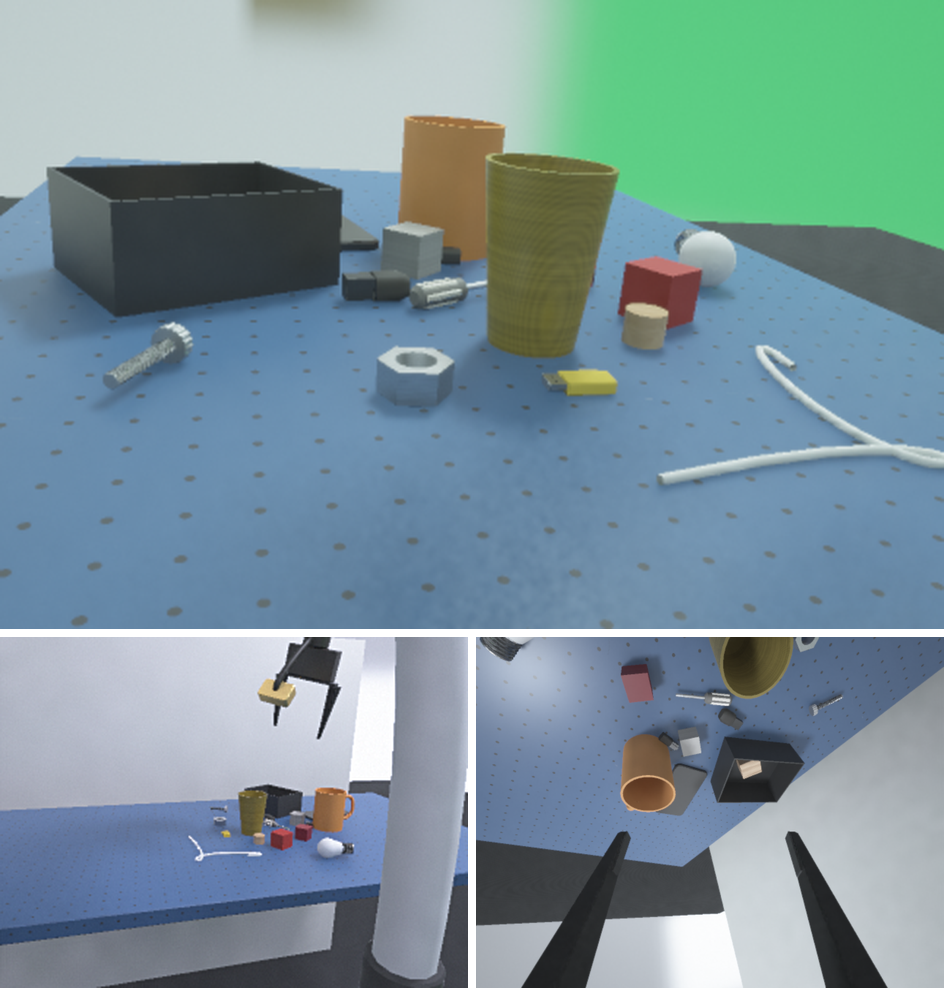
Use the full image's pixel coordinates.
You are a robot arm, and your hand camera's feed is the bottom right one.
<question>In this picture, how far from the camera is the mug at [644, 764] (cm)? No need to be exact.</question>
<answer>30 cm</answer>
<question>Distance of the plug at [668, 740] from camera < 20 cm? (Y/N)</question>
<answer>N</answer>
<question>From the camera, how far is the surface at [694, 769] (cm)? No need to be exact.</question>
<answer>42 cm</answer>
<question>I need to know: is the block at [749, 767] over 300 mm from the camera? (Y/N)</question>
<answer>Y</answer>
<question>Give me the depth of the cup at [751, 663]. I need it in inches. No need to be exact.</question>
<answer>10 in</answer>
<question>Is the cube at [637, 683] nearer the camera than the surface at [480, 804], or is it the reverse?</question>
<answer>The cube at [637, 683]</answer>
